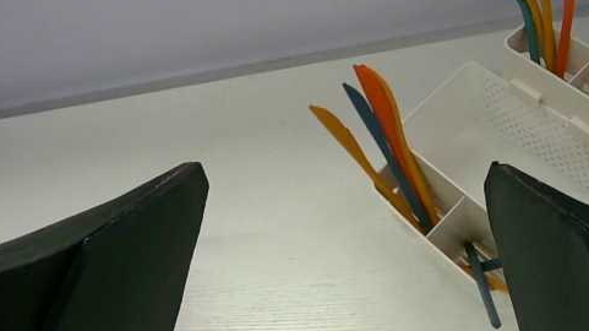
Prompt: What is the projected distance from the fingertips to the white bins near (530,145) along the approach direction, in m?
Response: approx. 0.202 meters

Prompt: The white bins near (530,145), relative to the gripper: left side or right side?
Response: right

